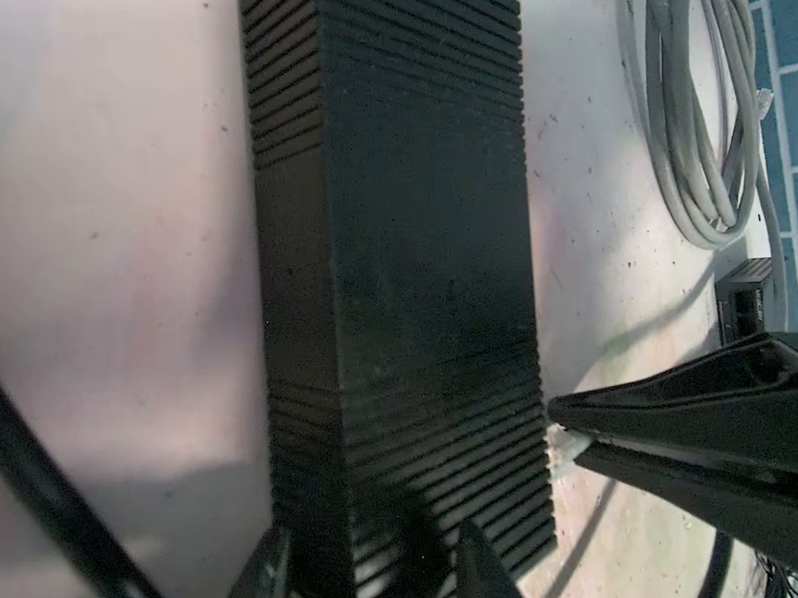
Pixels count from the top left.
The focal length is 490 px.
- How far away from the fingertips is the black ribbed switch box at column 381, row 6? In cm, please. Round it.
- 10 cm.
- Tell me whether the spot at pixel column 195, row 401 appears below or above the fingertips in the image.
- Above.
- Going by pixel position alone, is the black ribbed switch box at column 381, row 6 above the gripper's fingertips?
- Yes.
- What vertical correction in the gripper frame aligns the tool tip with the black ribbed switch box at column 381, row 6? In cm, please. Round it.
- Up by 9 cm.
